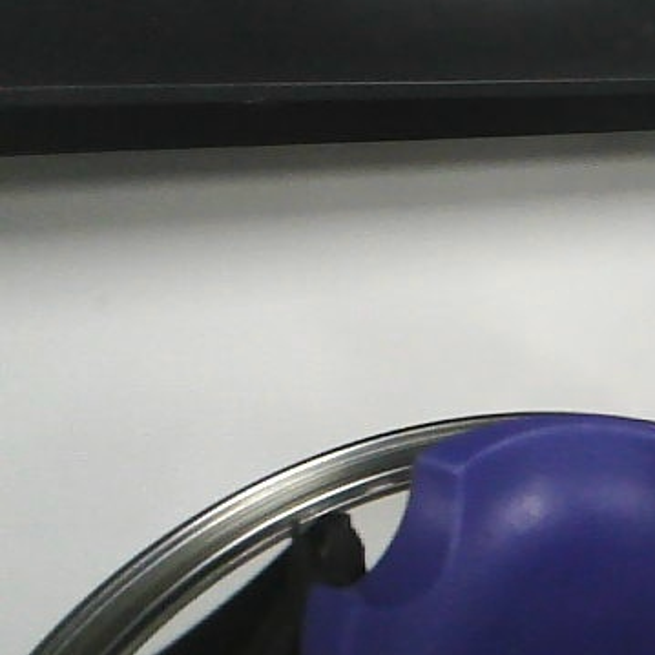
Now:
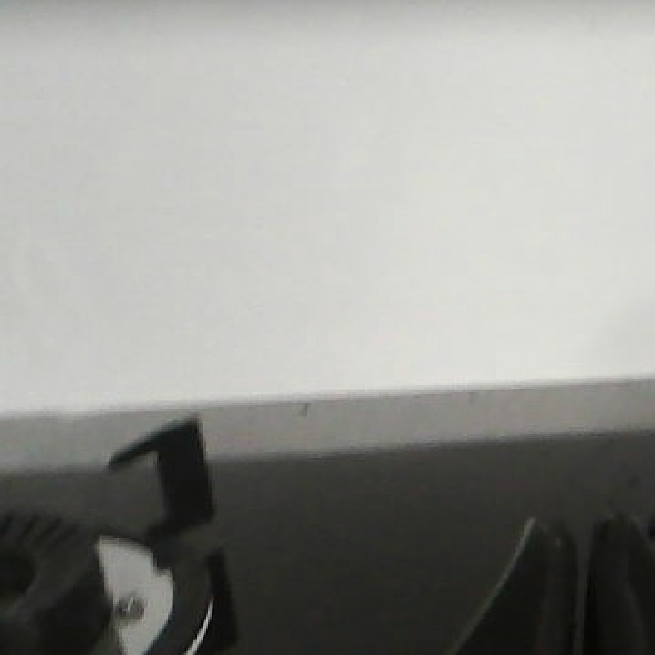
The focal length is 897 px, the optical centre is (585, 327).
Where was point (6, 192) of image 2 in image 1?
out of view
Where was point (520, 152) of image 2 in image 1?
[8, 478]
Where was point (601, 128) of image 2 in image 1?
[133, 433]
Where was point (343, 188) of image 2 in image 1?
out of view
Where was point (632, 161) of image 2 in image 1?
[185, 464]
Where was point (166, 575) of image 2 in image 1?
out of view
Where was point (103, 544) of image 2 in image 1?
out of view
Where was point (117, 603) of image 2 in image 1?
out of view
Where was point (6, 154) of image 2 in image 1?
out of view
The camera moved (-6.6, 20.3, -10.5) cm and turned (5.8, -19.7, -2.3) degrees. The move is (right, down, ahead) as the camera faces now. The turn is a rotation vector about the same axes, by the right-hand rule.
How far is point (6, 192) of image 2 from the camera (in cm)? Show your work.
Same point in image 1: out of view, so can't triangulate
Depth by eye ≈ 51.4 cm
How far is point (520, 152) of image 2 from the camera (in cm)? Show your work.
Same point in image 1: (8, 478)
Lens distortion: too large to triangulate
Depth by eye ≈ 54.0 cm
